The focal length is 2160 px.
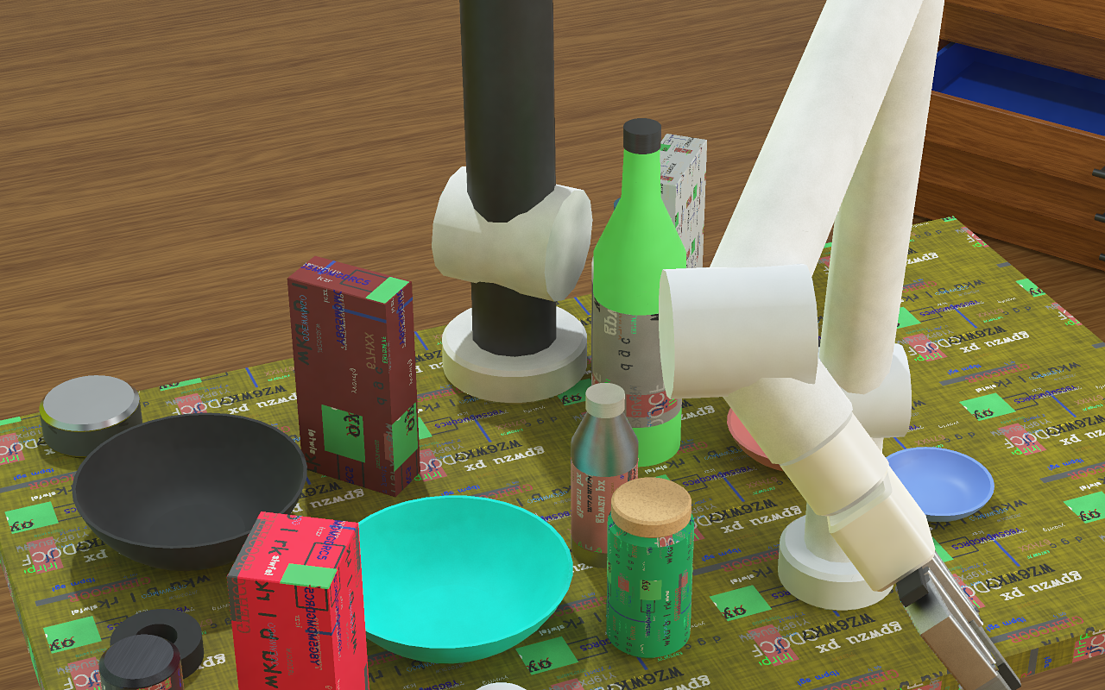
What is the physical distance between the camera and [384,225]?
3.479 m

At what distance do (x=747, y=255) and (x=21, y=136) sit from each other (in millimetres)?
2819

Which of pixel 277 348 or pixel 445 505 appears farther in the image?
pixel 277 348

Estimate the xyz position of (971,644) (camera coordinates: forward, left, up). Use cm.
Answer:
(113.3, -22.0, -15.7)

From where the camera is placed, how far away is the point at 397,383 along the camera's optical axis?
5.726 ft

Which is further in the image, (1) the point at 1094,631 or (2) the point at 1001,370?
(2) the point at 1001,370

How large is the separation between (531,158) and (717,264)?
67.2cm

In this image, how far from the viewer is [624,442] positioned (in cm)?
166.0

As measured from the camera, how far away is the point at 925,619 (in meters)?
1.130

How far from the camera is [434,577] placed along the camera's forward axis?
169.3 centimetres

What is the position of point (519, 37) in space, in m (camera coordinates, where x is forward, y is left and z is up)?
(1.748, 0.027, 0.249)

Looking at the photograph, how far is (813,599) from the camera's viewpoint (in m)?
1.661

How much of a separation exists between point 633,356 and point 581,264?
16.4 cm

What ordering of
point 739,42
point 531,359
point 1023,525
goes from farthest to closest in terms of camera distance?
point 739,42, point 531,359, point 1023,525

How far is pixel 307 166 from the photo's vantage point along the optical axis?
3.655 meters

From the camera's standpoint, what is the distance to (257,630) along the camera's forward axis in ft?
4.722

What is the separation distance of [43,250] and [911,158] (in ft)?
7.322
